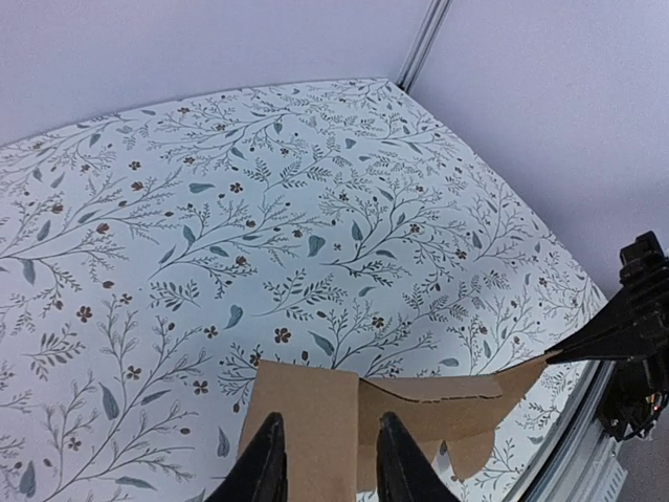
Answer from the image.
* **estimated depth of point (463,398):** 21.9 centimeters
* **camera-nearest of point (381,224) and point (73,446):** point (73,446)
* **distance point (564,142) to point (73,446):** 83.9 centimeters
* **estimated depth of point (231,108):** 53.5 centimeters
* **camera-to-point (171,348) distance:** 29.5 centimeters
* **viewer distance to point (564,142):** 56.8 centimeters
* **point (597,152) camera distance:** 52.2 centimeters
